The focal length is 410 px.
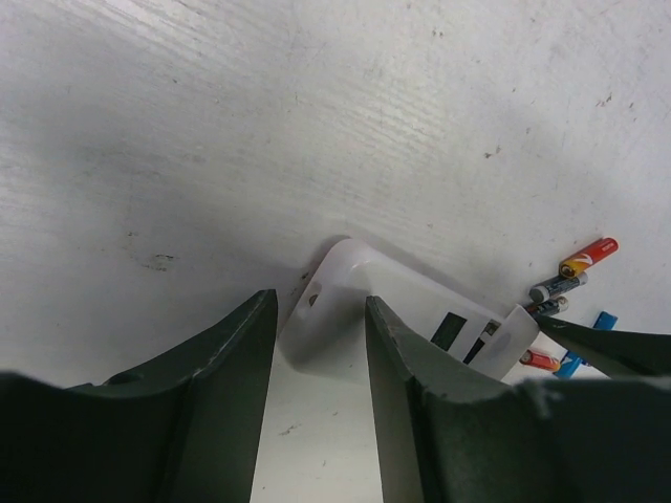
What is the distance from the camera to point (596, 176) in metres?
0.231

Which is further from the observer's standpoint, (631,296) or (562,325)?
(631,296)

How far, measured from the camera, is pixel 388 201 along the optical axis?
165mm

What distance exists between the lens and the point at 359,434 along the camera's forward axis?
217 millimetres

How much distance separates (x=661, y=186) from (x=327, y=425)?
0.268m

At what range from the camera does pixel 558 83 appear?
18.6cm

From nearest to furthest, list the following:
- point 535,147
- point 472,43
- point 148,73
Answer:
point 148,73 → point 472,43 → point 535,147

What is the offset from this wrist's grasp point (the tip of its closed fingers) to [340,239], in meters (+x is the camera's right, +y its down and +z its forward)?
(0.008, -0.024, 0.011)

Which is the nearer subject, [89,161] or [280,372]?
[89,161]

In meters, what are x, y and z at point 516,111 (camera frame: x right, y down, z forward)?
(0.080, -0.064, 0.180)

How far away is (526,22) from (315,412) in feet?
0.623

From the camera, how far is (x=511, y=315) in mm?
212

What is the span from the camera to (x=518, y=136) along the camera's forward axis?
0.187 meters

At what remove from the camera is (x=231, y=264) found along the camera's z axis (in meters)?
0.142

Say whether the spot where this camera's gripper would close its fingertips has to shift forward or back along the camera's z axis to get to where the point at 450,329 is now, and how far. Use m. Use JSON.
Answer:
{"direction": "forward", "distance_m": 0.041}

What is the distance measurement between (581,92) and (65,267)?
227 millimetres

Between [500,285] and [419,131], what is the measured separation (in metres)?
0.111

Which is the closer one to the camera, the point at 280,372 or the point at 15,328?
the point at 15,328

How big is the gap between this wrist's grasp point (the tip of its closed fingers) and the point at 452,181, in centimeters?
8.0

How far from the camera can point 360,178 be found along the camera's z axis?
15.4 cm

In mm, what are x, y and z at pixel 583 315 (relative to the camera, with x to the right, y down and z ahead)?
(180, 43, 294)

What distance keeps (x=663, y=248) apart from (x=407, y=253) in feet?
0.853

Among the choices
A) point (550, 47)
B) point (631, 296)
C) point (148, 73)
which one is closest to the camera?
point (148, 73)

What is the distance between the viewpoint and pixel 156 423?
5.3cm

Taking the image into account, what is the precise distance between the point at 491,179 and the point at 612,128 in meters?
0.091

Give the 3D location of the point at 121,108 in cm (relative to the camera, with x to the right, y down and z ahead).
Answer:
(-5.6, -3.9, 10.8)

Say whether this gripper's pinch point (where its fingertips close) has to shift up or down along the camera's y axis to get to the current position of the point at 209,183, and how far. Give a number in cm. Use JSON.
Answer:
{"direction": "up", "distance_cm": 3.9}
